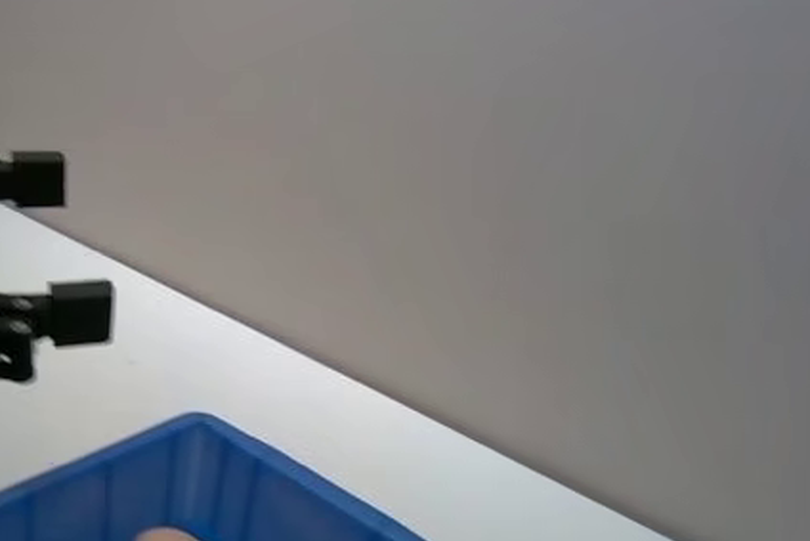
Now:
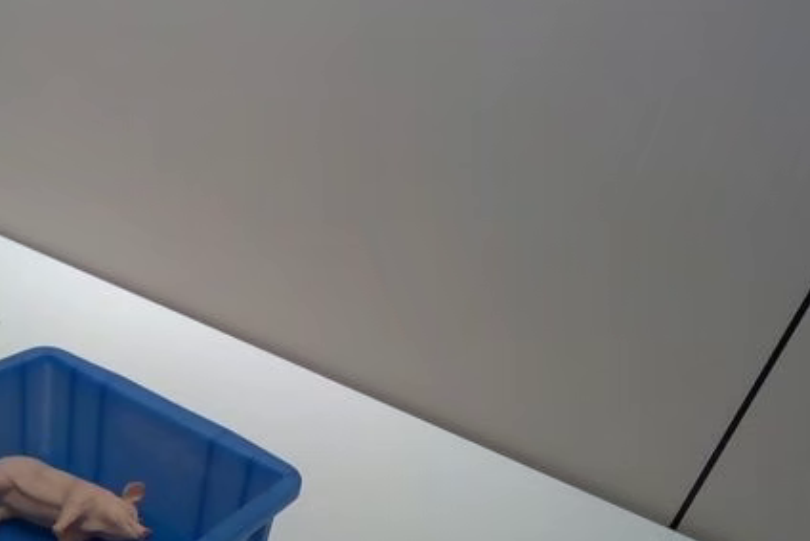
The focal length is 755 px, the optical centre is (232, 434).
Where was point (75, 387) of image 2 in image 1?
[227, 457]
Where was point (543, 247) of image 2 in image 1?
[743, 320]
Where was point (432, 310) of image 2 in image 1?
[602, 379]
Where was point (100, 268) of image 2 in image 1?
[236, 311]
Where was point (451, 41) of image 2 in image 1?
[647, 91]
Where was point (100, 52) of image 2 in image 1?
[251, 96]
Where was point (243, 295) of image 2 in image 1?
[387, 348]
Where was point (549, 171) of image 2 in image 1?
[757, 236]
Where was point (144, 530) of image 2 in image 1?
out of view
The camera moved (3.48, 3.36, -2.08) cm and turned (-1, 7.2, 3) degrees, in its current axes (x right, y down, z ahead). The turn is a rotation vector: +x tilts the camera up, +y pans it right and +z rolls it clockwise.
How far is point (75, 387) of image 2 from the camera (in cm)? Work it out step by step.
Match in image 1: (227, 457)
Lens distortion: small
Corrected for the turn = (227, 457) rotated by (1, -7.2, -3) degrees = (132, 447)
Disparity in y = 447 - 387 = 60 px
Pixels from centre = 447 - 434 = 13 px
Depth = (focal length * move down - pixels from centre * move ahead) / disparity = (755 * 3.36 - 13 * (-2.08)) / 60 = (2536.8 - (-27.04)) / 60 = 2563.84 / 60 = 42.7 cm
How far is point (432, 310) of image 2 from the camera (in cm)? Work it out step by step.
Match in image 1: (602, 379)
Lens distortion: small
Corrected for the turn = (602, 379) rotated by (1, -7.2, -3) degrees = (488, 353)
Disparity in x = 488 - 432 = 56 px
Pixels from centre = 488 - 232 = 256 px
Depth = (focal length * move right - pixels from centre * move ahead) / disparity = (755 * 3.48 - 256 * (-2.08)) / 56 = (2627.4 - (-532.48)) / 56 = 3159.88 / 56 = 56.4 cm
